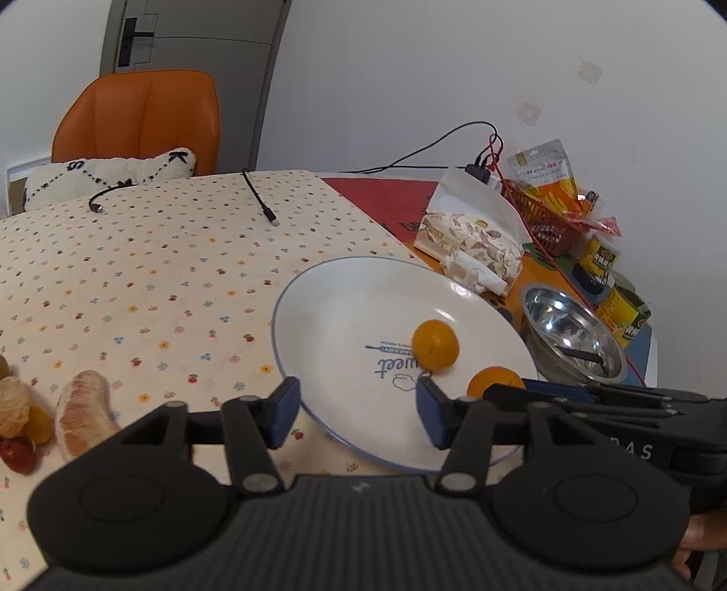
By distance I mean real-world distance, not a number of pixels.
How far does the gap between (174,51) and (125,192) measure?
127.7 cm

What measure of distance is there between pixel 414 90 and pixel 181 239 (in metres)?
0.891

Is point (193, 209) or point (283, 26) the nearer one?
point (193, 209)

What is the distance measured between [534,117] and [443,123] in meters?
0.280

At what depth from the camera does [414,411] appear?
22.8cm

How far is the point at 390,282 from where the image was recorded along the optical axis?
310mm

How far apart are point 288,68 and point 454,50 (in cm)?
92.8

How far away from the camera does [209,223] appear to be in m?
0.355

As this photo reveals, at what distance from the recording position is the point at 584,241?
2.035 feet

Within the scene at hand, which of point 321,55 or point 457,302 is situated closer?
point 457,302

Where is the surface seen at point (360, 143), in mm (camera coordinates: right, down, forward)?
(2, -572, 1112)

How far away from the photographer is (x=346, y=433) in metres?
0.193

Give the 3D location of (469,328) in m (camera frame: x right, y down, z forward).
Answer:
(0.100, 0.023, 0.296)

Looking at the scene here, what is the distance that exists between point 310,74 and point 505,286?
4.397ft

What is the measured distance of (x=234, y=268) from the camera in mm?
307

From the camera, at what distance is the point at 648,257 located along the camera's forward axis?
537 mm

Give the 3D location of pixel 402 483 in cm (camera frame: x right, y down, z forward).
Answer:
(0.8, 3.5, 5.9)

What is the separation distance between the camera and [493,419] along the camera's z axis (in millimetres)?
88

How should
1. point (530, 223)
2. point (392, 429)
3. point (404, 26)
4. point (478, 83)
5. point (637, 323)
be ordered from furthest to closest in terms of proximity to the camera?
point (404, 26)
point (478, 83)
point (530, 223)
point (637, 323)
point (392, 429)

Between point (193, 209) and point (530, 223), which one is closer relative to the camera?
point (193, 209)

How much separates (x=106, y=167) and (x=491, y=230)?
0.810m

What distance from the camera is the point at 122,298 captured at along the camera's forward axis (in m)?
0.236

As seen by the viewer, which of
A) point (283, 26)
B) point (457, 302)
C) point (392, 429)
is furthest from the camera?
point (283, 26)
